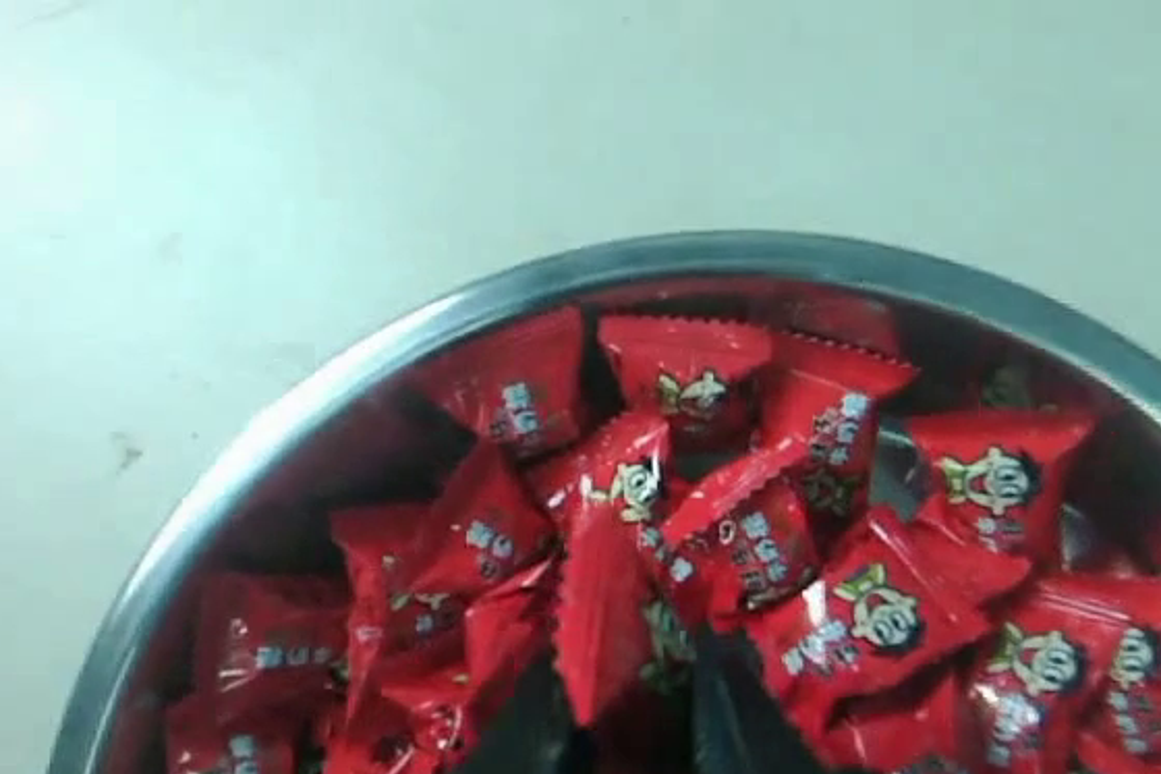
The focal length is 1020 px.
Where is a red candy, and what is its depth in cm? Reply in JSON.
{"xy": [681, 368], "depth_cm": 17.7}
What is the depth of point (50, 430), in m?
0.215
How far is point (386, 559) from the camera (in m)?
0.186
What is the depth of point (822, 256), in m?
0.168
